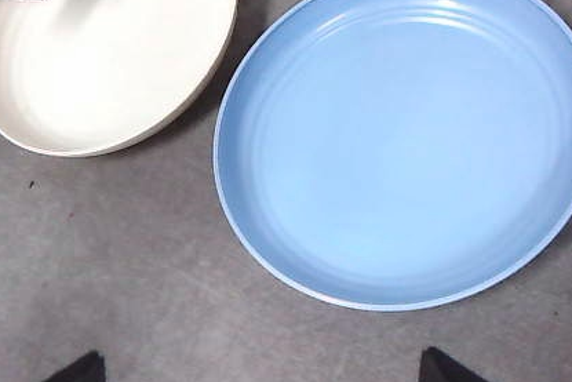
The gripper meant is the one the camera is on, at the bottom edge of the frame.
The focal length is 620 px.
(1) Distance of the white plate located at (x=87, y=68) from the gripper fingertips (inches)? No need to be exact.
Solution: 14 inches
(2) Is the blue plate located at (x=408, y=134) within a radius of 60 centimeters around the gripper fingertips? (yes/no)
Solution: yes
